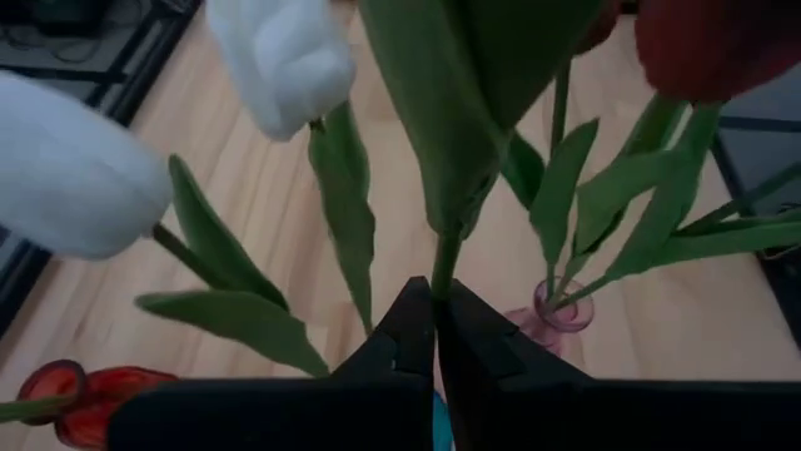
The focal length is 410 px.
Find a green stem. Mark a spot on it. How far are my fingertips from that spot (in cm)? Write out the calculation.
Where the fingertips would meet: pixel (440, 300), depth: about 11.0 cm
Green stem: pixel (448, 244), depth: about 9.4 cm
Forward = object depth - fingertip depth = 9.4 - 11.0 = -1.6 cm
Right of the fingertips: about 0.0 cm
Down from the fingertips: about -1.5 cm
Total distance = sqrt(forward^2 + right^2 + down^2) = sqrt((-1.6)^2 + 0.0^2 + (-1.5)^2) = 2.2 cm
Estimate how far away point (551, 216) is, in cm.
17.7
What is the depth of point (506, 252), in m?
0.42
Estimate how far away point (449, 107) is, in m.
0.07
